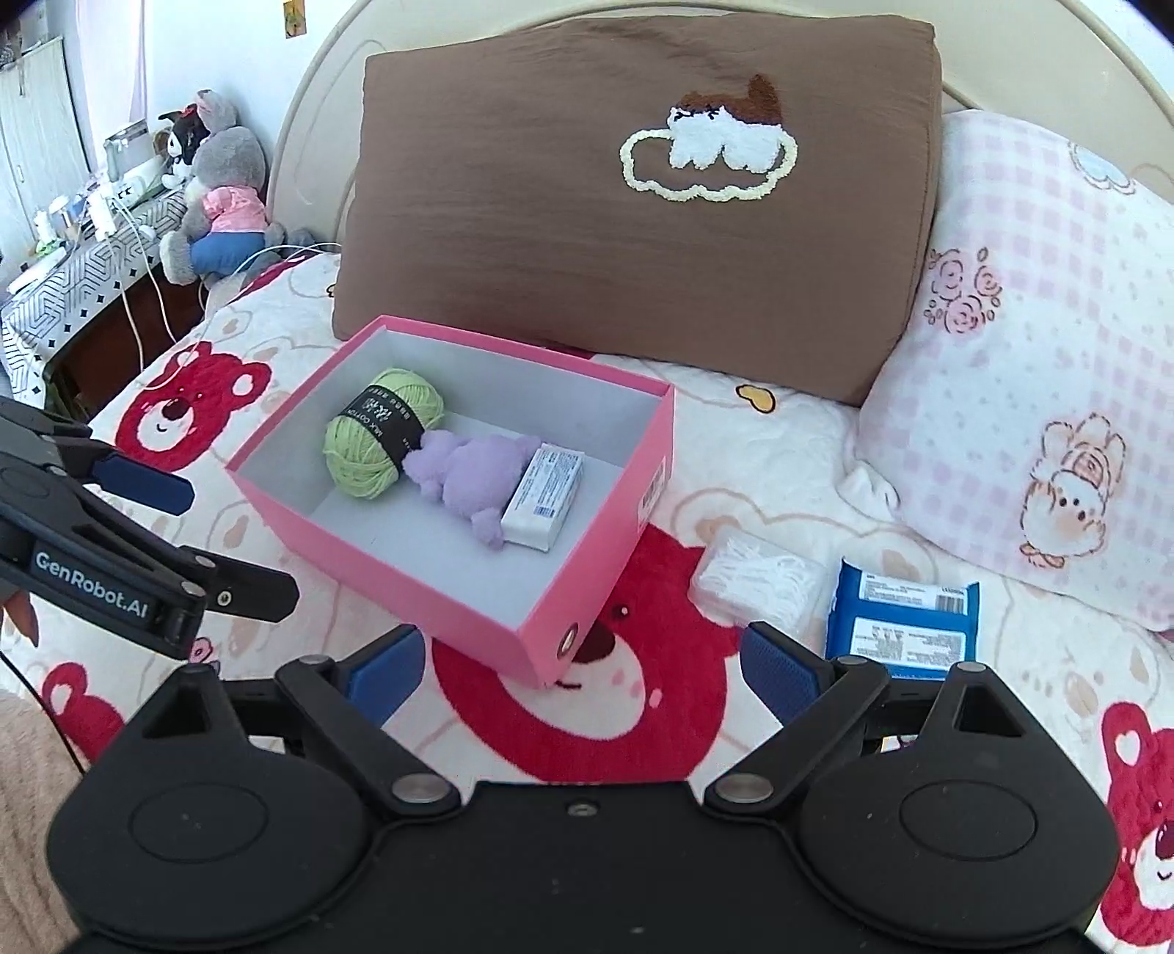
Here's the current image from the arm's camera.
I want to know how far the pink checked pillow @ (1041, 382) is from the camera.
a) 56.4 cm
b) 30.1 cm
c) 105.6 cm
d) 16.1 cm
b
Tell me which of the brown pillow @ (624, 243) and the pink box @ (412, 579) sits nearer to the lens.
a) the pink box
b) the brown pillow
a
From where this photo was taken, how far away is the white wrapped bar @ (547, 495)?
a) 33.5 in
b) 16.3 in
b
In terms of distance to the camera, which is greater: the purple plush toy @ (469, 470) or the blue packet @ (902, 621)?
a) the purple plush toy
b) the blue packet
a
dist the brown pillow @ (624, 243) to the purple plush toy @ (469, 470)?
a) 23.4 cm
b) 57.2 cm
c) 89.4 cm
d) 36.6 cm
a
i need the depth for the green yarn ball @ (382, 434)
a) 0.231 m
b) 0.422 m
b
